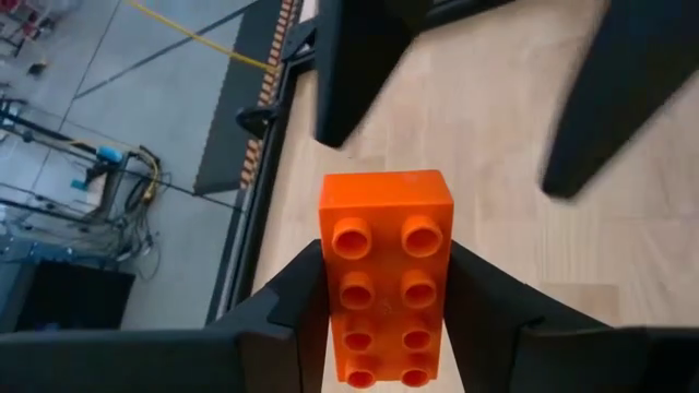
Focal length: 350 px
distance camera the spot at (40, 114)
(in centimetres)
~305.8 centimetres
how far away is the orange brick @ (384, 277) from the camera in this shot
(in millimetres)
~88 millimetres
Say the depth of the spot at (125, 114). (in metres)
~3.069 metres
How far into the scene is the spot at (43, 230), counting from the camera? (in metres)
~2.241 metres
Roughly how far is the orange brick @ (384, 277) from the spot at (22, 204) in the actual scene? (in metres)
~2.942 metres
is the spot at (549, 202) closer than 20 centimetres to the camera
no
